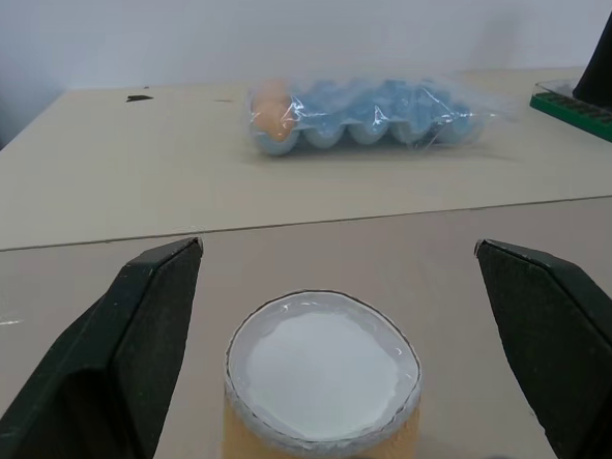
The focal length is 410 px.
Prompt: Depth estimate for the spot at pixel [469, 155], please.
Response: Approx. 0.408 m

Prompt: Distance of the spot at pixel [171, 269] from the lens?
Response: Approx. 0.082 m

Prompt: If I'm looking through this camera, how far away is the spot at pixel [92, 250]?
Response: Approx. 0.286 m

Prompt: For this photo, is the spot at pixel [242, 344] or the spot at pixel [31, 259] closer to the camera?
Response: The spot at pixel [242, 344]

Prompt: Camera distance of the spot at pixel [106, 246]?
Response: Approx. 0.289 m

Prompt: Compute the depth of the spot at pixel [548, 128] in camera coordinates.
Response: Approx. 0.472 m

